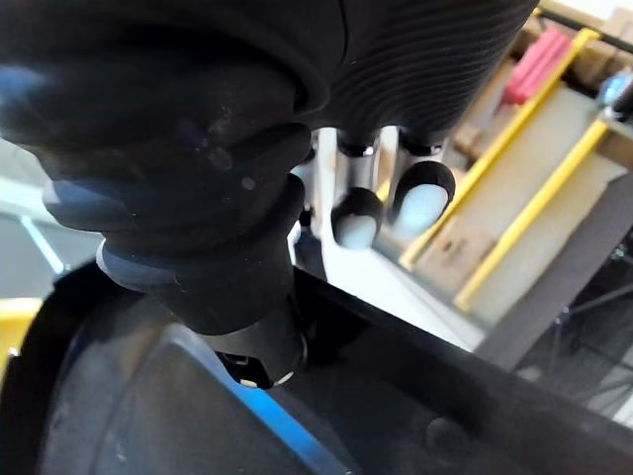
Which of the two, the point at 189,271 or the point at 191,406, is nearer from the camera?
the point at 189,271

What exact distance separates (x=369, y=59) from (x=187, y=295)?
6.9 centimetres

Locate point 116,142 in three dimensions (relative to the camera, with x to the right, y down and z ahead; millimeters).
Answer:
(-30, -17, 47)

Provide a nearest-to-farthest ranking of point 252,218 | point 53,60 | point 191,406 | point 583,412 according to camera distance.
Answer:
point 53,60 → point 252,218 → point 583,412 → point 191,406

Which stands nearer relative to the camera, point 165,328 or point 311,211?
point 311,211

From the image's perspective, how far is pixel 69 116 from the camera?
0.141 ft

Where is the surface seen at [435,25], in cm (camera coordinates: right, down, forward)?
(2.6, -4.7, 6.3)

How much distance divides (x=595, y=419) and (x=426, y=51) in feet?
0.38

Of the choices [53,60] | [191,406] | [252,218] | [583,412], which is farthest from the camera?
[191,406]

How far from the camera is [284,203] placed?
74 mm

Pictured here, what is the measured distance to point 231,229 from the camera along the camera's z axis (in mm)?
65

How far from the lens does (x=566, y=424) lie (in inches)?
3.61

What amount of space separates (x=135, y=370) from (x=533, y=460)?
8.36 inches

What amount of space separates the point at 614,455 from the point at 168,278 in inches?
5.30

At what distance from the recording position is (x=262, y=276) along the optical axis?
7.4 cm

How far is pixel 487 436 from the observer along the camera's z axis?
102mm

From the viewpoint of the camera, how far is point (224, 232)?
0.06m

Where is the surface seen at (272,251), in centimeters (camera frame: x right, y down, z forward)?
(-0.9, 0.1, 7.3)

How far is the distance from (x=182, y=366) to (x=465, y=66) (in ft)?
0.58

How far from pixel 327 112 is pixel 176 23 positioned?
0.178 ft

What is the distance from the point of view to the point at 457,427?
4.11 inches

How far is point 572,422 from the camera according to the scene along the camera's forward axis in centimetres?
9.1

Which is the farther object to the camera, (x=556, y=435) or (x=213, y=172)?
(x=556, y=435)
